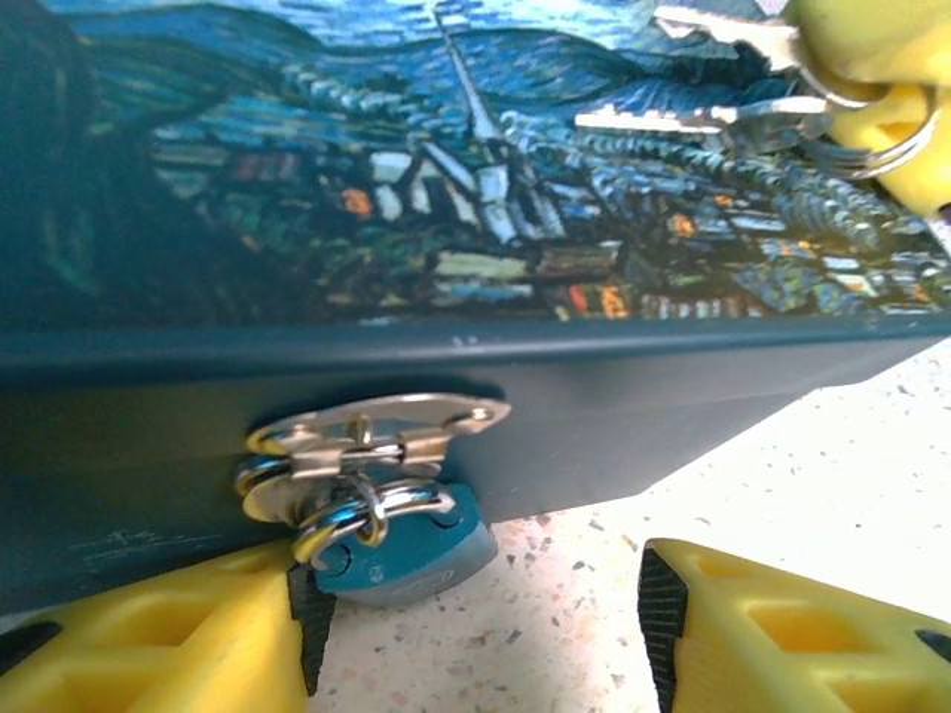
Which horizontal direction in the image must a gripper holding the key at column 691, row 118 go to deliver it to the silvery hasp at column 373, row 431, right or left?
Left
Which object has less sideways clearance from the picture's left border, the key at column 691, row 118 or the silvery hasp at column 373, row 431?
The silvery hasp
